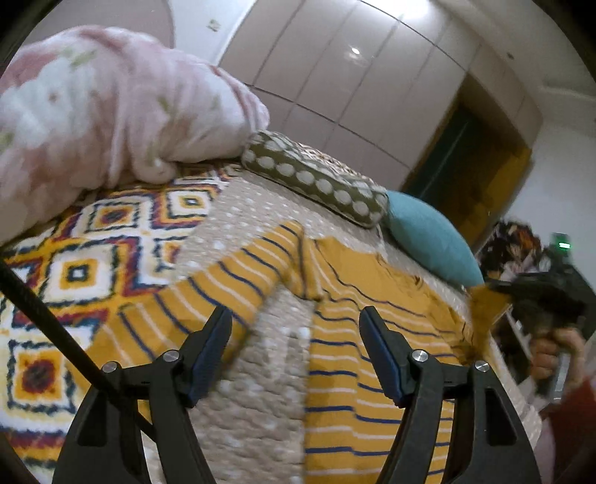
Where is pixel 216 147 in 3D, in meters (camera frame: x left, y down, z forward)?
(0.173, -0.224, 0.445)

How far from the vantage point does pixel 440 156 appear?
8.613 feet

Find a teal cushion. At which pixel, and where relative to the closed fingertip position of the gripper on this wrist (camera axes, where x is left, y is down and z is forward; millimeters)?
(428, 235), offset (-369, -76, 431)

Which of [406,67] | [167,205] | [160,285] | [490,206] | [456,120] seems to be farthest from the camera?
[456,120]

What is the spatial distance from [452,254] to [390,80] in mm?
1878

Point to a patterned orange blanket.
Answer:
(82, 261)

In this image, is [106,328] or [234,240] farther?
[234,240]

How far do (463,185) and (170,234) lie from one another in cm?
350.0

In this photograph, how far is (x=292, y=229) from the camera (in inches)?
13.39

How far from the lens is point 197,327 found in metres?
0.182

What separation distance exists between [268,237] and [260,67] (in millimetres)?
2087

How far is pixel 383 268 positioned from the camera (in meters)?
0.469

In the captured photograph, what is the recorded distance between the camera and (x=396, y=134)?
1.828 metres

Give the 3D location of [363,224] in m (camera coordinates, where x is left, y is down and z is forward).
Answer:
(-0.182, -0.069, 0.598)

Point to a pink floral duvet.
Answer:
(93, 112)

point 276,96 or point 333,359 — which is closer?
point 333,359

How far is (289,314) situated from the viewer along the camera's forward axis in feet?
0.893

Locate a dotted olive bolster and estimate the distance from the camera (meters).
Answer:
(317,179), 0.558 meters

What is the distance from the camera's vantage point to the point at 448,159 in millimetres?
2612

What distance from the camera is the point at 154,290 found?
0.205m

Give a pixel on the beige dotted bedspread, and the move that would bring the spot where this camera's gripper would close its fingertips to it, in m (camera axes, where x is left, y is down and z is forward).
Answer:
(261,372), offset (0.033, 0.082, 0.064)

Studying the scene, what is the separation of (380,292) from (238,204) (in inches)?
12.09
